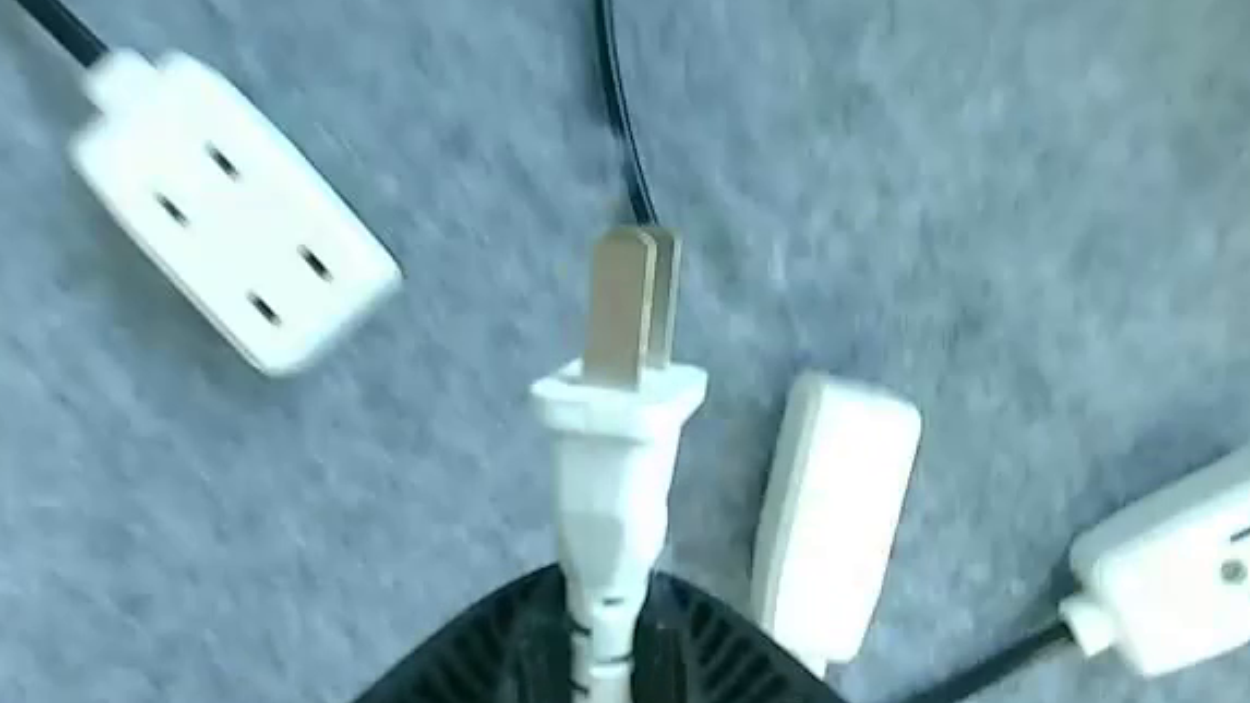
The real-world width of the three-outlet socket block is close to 3.1 cm.
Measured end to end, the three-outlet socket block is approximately 6.1 cm.
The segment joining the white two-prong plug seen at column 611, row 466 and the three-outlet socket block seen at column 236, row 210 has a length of 10.1 cm.
